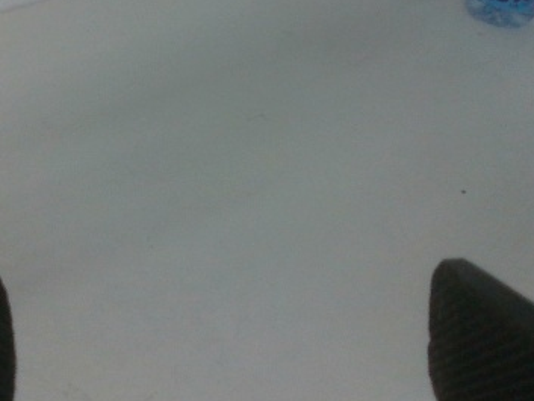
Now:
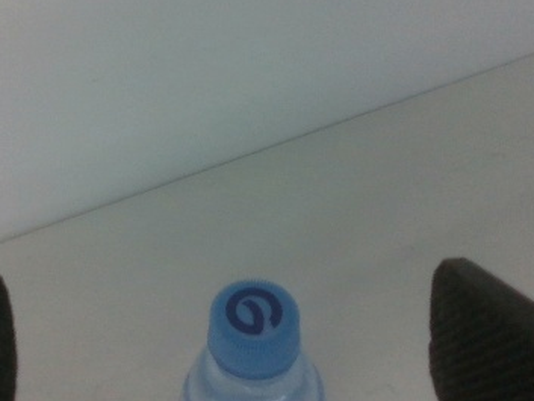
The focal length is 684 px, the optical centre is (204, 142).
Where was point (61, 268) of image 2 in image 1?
[14, 51]
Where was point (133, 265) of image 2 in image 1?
[74, 50]
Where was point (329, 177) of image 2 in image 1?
out of view
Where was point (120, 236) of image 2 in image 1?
[62, 30]
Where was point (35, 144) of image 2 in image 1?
out of view
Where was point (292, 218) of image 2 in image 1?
[204, 20]
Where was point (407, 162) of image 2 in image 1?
out of view
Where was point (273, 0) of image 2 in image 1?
out of view
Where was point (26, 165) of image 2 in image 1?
out of view
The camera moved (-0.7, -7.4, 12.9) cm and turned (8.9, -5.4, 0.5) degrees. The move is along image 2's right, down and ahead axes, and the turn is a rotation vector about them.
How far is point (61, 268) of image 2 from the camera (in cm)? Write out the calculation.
Same point in image 1: (14, 51)
Lens distortion: small
Corrected for the turn = (14, 51) rotated by (-8.9, 5.4, -0.5) degrees = (83, 160)
Parallax in y = 160 - 268 = -108 px
Pixels from centre = 160 - 142 = 18 px
Depth = (focal length * move down - pixels from centre * move ahead) / parallax = (684 * (-7.4) - 18 * 12.9) / (-108) = (-5061.6 - 232.2) / (-108) = -5293.8 / (-108) = 49.0 cm
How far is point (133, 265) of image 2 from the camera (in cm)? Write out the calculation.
Same point in image 1: (74, 50)
Lens distortion: small
Corrected for the turn = (74, 50) rotated by (-8.9, 5.4, -0.5) degrees = (140, 158)
Parallax in y = 158 - 265 = -107 px
Pixels from centre = 158 - 142 = 16 px
Depth = (focal length * move down - pixels from centre * move ahead) / parallax = (684 * (-7.4) - 16 * 12.9) / (-107) = (-5061.6 - 206.4) / (-107) = -5268 / (-107) = 49.2 cm
